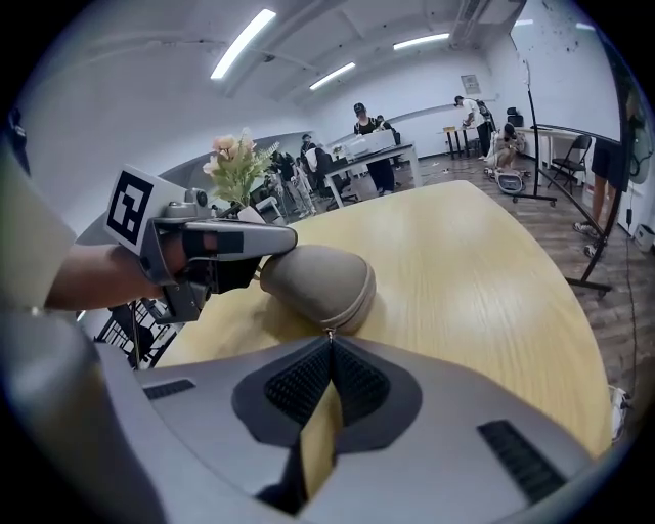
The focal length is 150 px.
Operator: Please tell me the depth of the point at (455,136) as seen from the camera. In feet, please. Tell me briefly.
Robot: The depth is 8.9 feet.
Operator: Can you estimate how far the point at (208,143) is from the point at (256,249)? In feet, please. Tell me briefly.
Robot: My estimate is 12.2 feet.
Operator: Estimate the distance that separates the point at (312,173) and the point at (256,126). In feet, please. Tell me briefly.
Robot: My estimate is 7.5 feet.
